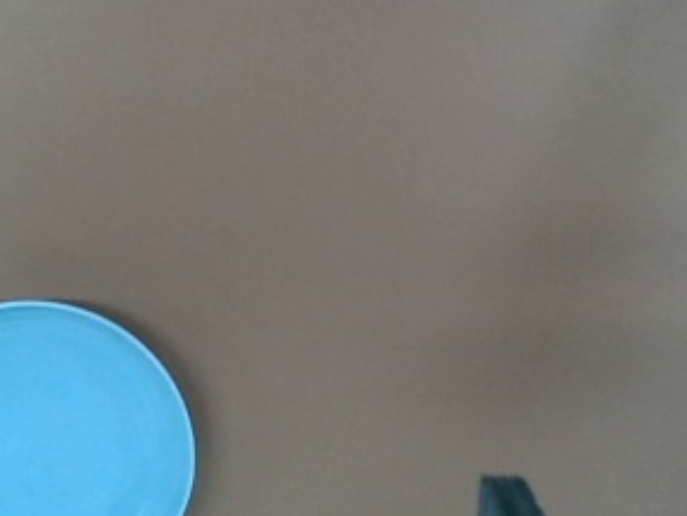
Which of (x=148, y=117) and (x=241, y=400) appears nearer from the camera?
(x=148, y=117)

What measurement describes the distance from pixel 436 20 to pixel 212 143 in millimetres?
157

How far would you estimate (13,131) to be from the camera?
1.821 ft

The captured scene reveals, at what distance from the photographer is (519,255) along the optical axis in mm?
592

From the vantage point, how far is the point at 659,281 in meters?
0.601

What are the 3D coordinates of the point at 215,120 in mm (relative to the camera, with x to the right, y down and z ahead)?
(-80, -86, 561)

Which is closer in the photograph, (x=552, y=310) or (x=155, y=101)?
(x=155, y=101)

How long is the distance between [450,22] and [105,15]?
211 mm

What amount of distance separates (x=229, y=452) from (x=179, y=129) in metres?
0.213

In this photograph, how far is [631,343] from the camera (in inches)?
23.99

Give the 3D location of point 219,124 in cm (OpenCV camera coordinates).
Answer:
(-7.7, -8.3, 56.2)

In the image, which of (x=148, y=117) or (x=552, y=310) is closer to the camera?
(x=148, y=117)

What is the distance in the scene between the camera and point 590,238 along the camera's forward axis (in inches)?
23.33

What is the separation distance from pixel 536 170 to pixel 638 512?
0.782 ft

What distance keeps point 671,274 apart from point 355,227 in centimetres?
20.3

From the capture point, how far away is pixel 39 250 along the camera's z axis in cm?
57.3

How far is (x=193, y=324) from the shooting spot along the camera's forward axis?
58.9 cm

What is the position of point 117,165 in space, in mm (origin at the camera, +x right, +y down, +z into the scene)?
(-141, -58, 564)

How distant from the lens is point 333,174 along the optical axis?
0.573 metres

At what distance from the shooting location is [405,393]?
60.8 cm

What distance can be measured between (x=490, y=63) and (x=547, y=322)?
0.169 m
